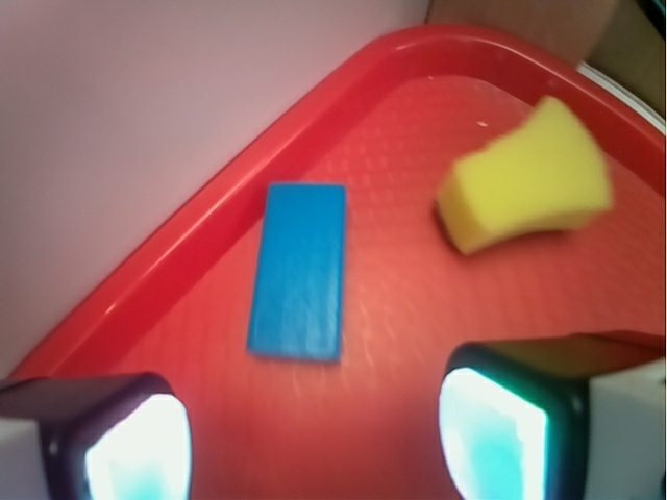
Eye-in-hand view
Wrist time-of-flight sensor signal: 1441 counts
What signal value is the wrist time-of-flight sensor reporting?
The wrist time-of-flight sensor is reporting 1441 counts.
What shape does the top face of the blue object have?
A rectangle
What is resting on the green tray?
The tray is red, not green.
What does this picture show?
A blue block and a yellow sponge-like piece lie on a red tray, with two glowing gripper fingers at the bottom of the view.
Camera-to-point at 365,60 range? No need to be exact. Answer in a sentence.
The picture puts the point at 365,60 at a depth of 155 mm.
